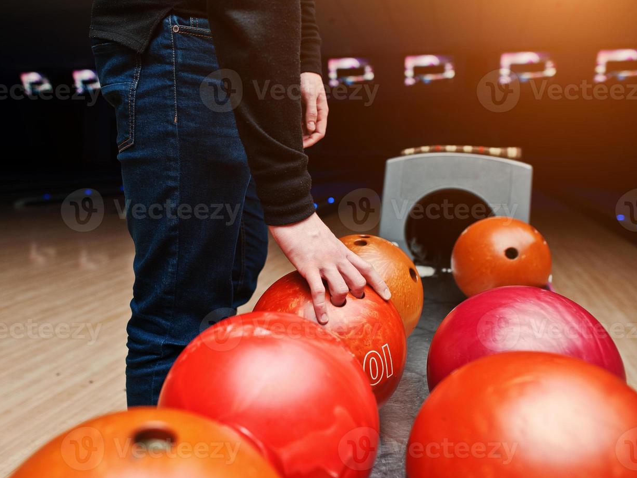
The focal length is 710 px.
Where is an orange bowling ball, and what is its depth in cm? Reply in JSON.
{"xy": [351, 327], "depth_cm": 90.9}
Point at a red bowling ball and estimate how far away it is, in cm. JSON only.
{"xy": [518, 331], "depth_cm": 90.9}
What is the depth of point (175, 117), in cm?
90.8
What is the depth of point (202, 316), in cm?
101.2
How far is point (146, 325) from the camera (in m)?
0.997
